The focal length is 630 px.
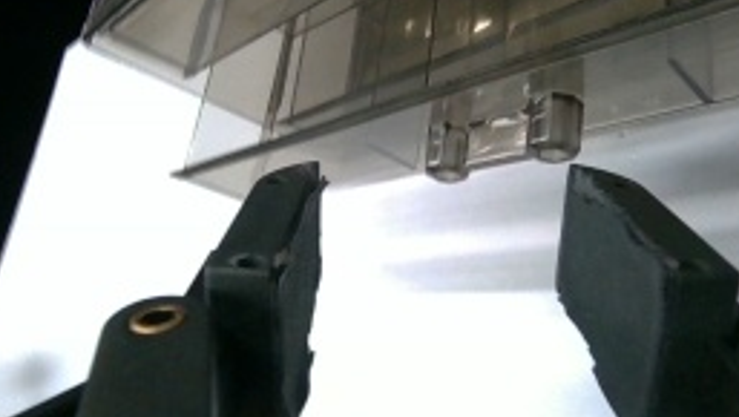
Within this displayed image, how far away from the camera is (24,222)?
0.56 m

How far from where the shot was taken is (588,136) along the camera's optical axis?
166 mm

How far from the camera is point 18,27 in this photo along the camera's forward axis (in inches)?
45.98

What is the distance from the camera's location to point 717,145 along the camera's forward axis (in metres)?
0.14

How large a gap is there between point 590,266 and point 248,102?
144 mm

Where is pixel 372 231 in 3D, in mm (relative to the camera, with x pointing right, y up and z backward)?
(1, -8, -223)

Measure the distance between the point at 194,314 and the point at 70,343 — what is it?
14.99 inches

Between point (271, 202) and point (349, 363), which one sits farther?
point (349, 363)

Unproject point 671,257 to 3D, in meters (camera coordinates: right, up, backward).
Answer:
(0.034, -0.005, -0.070)

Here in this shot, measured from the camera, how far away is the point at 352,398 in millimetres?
209

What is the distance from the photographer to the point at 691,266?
0.226 feet

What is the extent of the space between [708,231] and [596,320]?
7.0 centimetres

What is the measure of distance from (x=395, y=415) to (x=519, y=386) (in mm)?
45

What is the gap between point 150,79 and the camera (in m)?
0.43

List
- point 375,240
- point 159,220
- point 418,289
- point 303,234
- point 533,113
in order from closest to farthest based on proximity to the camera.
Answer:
point 303,234 < point 533,113 < point 418,289 < point 375,240 < point 159,220

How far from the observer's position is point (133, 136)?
0.43 meters

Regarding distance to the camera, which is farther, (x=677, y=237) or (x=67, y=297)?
(x=67, y=297)
